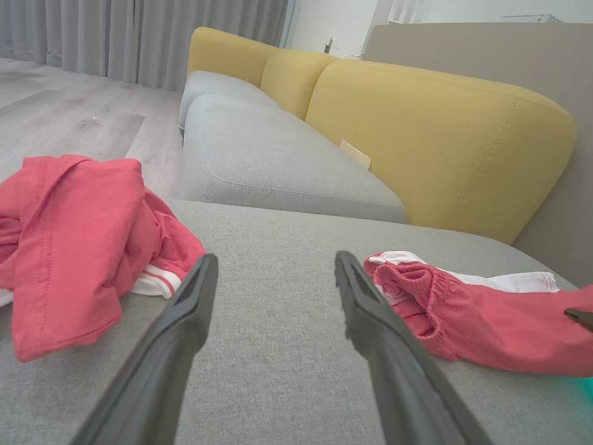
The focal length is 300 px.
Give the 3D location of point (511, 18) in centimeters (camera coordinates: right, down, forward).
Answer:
(87.2, -82.8, 126.5)

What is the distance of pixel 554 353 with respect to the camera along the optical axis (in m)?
0.272

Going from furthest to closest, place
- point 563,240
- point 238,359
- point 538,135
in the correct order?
point 563,240 → point 538,135 → point 238,359

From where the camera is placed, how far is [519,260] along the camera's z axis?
0.599m

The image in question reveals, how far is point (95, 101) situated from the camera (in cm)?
212.2

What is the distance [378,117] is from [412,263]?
897 millimetres

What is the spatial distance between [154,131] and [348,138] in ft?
4.204

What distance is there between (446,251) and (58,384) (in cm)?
51.5

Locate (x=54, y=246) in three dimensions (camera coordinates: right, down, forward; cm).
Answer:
(-15.3, 1.5, 17.7)

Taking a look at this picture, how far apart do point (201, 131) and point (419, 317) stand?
823 mm

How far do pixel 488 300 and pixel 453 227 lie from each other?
533 mm

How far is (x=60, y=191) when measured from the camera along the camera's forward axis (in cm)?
19.5

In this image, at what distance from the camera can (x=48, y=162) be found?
210 mm

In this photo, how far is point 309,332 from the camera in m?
0.253

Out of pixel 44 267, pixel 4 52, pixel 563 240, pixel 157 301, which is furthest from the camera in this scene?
pixel 4 52

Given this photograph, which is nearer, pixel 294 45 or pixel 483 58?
pixel 483 58

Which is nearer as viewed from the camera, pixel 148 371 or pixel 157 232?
pixel 148 371

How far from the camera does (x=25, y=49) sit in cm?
270.3

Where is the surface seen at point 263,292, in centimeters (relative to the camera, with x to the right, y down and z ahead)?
(-3.1, 6.6, 27.9)

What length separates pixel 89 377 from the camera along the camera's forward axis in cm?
17.0

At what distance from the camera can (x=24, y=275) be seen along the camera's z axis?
16.1 cm

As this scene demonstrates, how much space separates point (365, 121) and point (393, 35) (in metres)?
0.775

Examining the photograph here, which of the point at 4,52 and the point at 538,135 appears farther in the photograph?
the point at 4,52
